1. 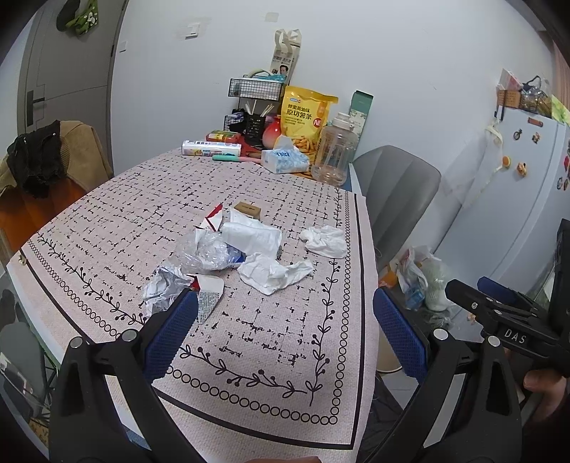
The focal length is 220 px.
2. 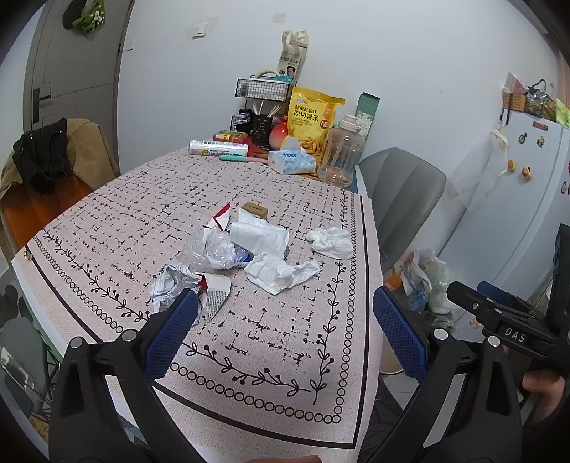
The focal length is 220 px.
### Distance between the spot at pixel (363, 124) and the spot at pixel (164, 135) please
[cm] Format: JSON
{"result_cm": 126.4}

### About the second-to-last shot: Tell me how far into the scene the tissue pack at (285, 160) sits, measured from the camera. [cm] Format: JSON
{"result_cm": 64.3}

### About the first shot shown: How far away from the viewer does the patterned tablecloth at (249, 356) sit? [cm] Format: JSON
{"result_cm": 21.5}

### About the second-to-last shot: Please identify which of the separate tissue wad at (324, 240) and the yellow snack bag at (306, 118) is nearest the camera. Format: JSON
{"result": "separate tissue wad"}

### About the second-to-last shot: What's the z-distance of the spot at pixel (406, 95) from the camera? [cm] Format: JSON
{"result_cm": 80.8}

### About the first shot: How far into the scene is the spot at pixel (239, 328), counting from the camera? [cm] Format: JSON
{"result_cm": 24.3}

